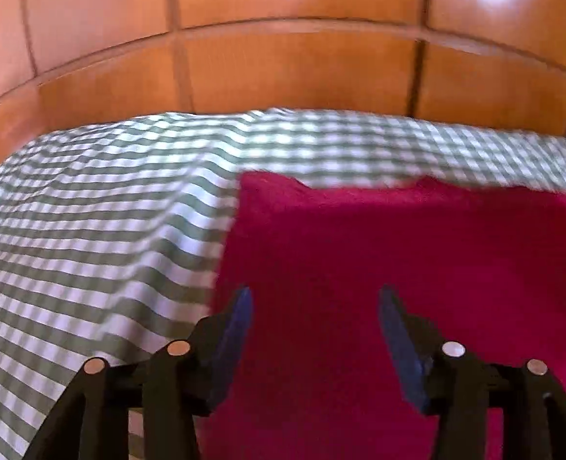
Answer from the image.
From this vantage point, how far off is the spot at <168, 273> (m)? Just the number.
0.213
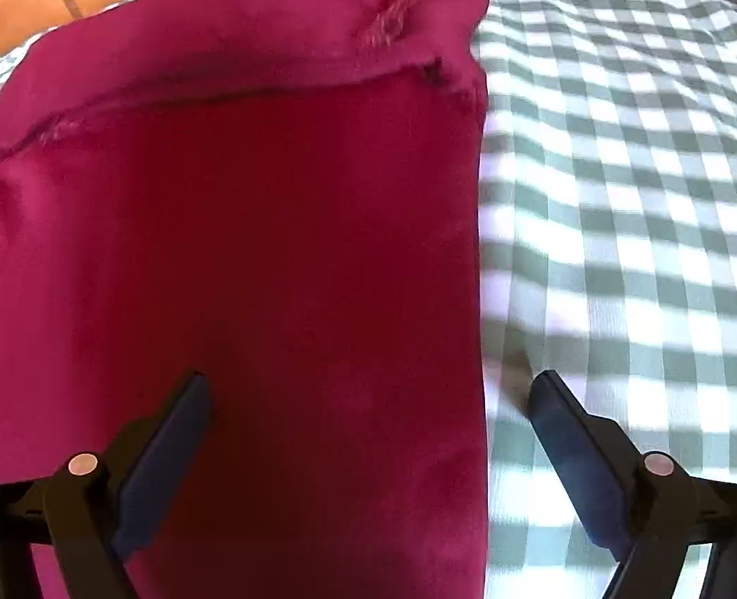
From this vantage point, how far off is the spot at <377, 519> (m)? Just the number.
0.103
